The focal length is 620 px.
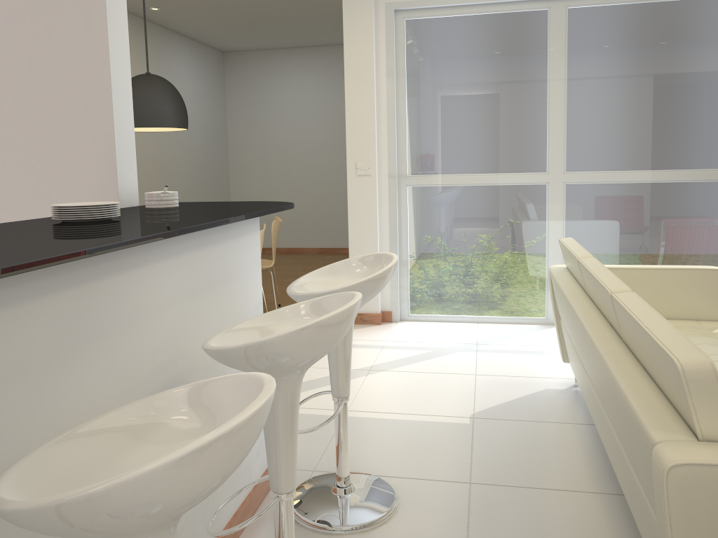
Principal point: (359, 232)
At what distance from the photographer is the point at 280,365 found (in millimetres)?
1571

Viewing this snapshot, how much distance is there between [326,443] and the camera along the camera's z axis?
3080 mm

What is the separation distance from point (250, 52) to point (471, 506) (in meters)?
8.43

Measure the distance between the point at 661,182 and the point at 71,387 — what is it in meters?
4.73

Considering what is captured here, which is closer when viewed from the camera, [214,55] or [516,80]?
[516,80]

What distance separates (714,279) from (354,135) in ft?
9.45

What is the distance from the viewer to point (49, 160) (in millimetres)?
2709

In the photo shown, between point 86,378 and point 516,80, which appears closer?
point 86,378

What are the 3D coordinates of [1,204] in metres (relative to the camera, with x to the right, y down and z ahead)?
(-1.60, -0.12, 2.78)

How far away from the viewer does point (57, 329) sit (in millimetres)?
1353

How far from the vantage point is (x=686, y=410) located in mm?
1432

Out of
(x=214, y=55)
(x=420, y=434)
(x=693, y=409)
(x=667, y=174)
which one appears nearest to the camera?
(x=693, y=409)

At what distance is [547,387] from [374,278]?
202 cm

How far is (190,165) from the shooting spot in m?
8.63

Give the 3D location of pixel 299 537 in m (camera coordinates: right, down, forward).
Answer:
(-0.22, 1.13, 2.30)

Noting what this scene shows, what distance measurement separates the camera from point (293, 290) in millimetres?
2384

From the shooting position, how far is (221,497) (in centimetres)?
219

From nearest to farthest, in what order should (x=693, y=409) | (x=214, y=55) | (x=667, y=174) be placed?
1. (x=693, y=409)
2. (x=667, y=174)
3. (x=214, y=55)

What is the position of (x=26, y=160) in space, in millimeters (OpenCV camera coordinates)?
(-1464, -318, 2731)

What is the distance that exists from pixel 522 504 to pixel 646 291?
5.49ft

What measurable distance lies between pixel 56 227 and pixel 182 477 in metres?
1.22

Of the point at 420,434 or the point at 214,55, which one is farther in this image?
the point at 214,55

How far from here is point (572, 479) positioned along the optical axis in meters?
2.68
